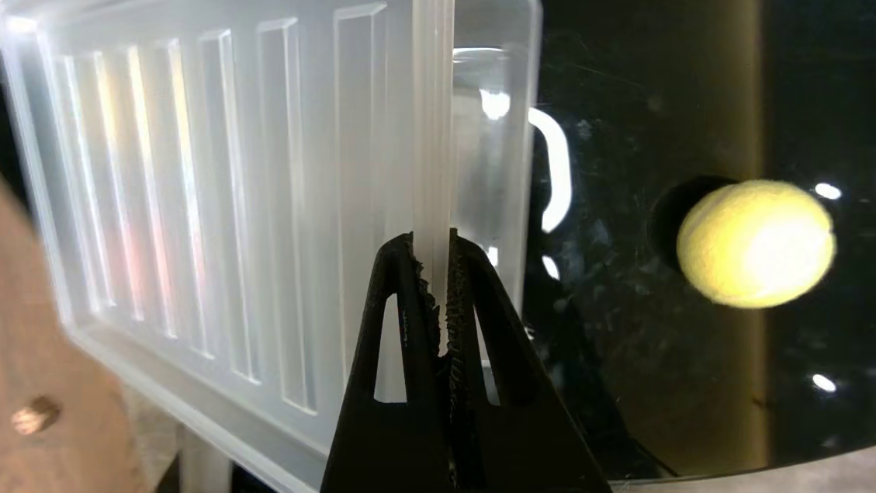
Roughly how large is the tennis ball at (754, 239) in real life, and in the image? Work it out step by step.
Actual span ~ 6.2 cm
Opposite edges: (746, 182), (764, 306)
Span in pixels = sqrt((764 - 746)**2 + (306 - 182)**2) = 125 px
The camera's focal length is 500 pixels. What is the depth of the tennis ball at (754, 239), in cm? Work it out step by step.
Depth = focal length * actual span / span in pixels = 500 * 6.2 / 125 = 24.8 cm
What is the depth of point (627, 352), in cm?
31.5
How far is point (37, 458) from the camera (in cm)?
105.8
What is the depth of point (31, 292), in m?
0.954
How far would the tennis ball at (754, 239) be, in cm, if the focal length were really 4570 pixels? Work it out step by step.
Depth = focal length * actual span / span in pixels = 4570 * 6.2 / 125 = 226.7 cm
